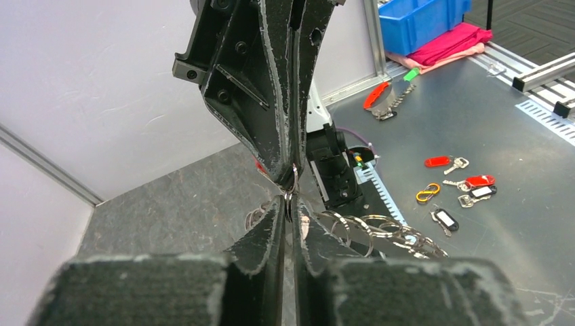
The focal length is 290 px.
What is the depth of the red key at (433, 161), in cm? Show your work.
Real span: about 5.1 cm
Edge pixels: (424, 163), (450, 159)
Span in pixels = sqrt((450 - 424)^2 + (163 - 159)^2) = 26 px
Depth = focal length * real span / span in pixels = 290 * 5.1 / 26 = 56.9 cm
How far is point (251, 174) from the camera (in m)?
0.788
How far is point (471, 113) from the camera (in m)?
0.666
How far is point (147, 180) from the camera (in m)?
0.978
